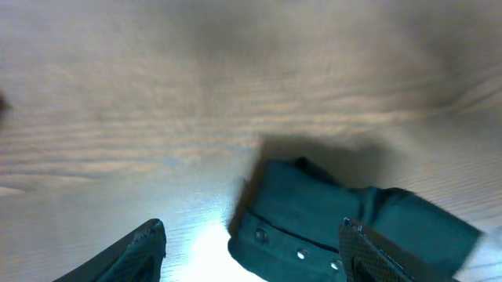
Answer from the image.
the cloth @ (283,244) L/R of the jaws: Right.
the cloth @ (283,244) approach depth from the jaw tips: 12 cm.
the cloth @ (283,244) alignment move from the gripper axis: Right 3 cm and down 14 cm.
